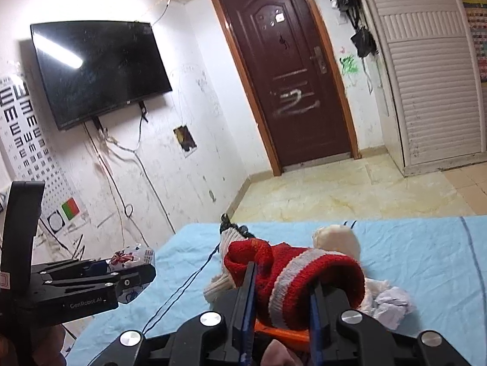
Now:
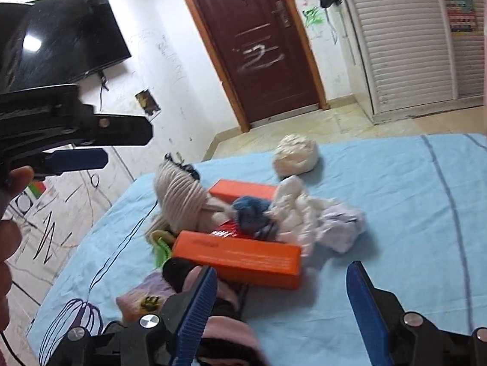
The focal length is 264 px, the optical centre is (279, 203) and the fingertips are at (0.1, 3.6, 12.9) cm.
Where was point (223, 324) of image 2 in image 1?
out of view
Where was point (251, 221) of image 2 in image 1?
[315, 298]
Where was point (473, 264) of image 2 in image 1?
out of view
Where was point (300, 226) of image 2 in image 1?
[359, 306]
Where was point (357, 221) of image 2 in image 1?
[407, 305]
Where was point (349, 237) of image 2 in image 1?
[400, 318]
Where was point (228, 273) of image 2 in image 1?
[294, 344]
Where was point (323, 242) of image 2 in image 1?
[379, 321]
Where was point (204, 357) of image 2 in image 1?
out of view
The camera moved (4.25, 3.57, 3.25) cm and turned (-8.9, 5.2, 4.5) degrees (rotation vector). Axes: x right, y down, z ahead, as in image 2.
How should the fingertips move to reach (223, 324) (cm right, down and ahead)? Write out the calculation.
Match in image 1: out of view, so can't triangulate
Depth by eye ≈ 14.1 cm
Right of the camera ≈ -3.3 cm
Down from the camera ≈ 7.1 cm
Offset = (right, down, depth) - fingertips = (-3.3, 7.1, 14.1) - (0.1, 3.6, 12.9) = (-3.4, 3.5, 1.2) cm
Between the fingers? no
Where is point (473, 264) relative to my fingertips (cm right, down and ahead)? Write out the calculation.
Match in image 1: out of view, so can't triangulate
Depth by eye ≈ 14.6 cm
Right of the camera ≈ 13.8 cm
Down from the camera ≈ 4.3 cm
Offset = (right, down, depth) - fingertips = (13.8, 4.3, 14.6) - (0.1, 3.6, 12.9) = (13.7, 0.7, 1.7) cm
Between the fingers? no
